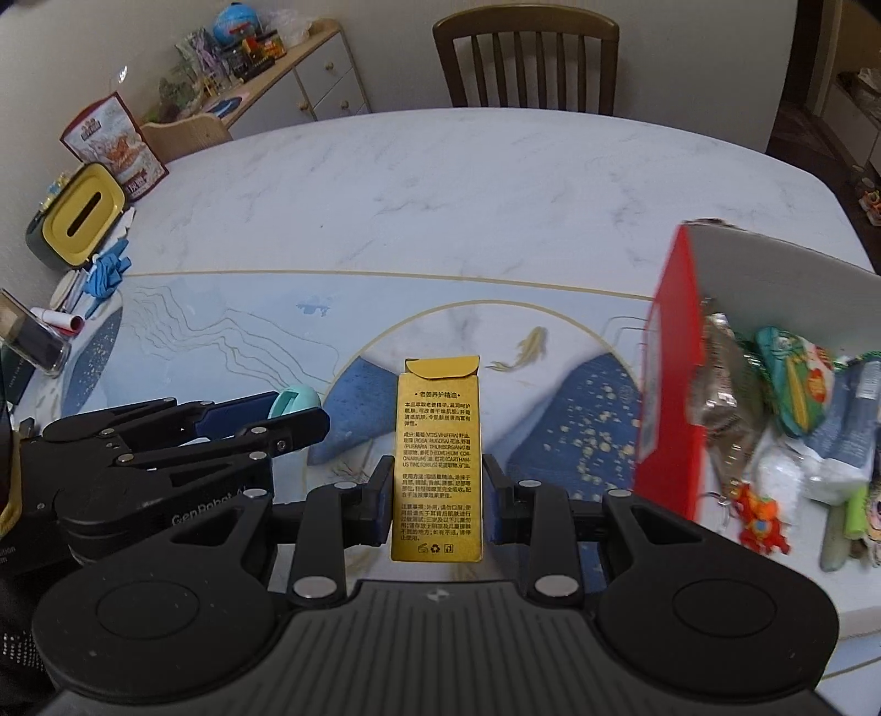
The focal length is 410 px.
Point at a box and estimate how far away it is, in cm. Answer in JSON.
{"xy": [763, 282], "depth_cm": 20.1}
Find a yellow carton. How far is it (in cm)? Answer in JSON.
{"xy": [435, 525], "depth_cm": 12.2}
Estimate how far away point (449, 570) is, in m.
0.234
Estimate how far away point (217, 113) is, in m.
0.647
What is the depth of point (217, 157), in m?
0.591
